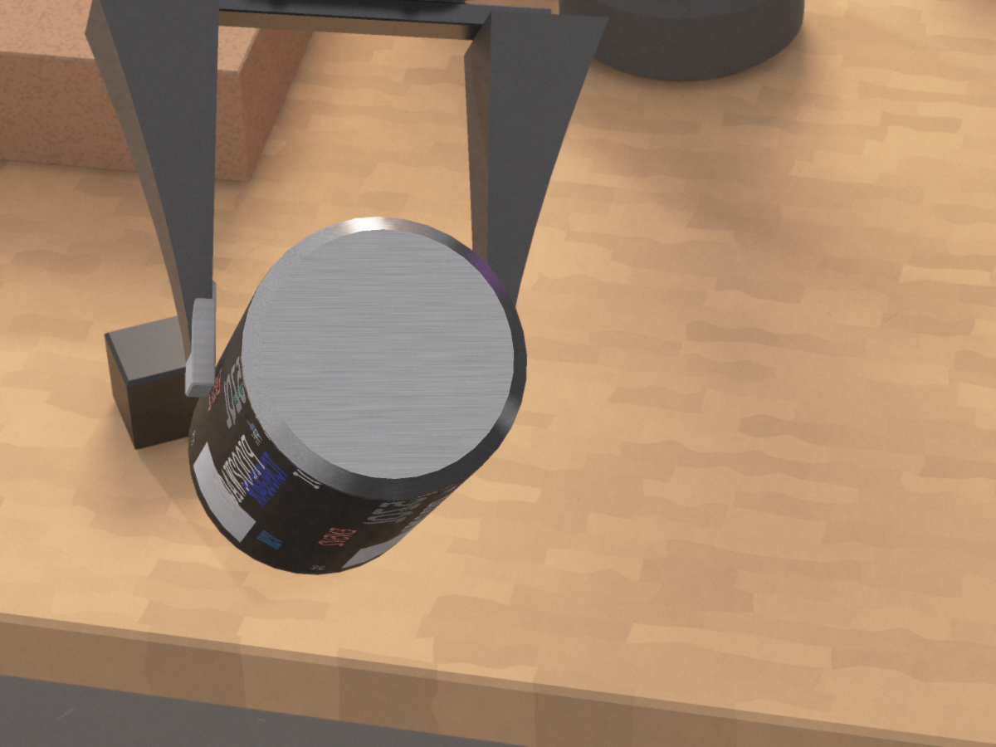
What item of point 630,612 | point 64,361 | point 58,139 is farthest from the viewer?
point 58,139

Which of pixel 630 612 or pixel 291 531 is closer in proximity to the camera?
pixel 291 531

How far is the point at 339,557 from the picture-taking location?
2.415 feet

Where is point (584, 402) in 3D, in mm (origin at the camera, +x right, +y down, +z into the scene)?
(29, 10, 972)

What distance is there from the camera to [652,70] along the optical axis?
1.107m

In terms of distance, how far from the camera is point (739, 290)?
3.335 ft

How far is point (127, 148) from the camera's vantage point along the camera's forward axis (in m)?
1.069

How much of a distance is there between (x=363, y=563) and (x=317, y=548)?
3.9 cm

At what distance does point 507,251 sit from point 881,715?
0.715 feet

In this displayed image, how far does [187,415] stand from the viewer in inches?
37.65

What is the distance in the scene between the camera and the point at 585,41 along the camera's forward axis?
733 millimetres

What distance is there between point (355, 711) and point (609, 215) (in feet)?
0.789

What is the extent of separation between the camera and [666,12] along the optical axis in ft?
3.580

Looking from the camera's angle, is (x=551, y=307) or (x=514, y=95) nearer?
(x=514, y=95)

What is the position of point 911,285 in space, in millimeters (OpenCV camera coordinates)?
(144, -31, 1016)

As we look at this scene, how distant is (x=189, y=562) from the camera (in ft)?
3.010

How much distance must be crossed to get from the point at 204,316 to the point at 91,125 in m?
0.375
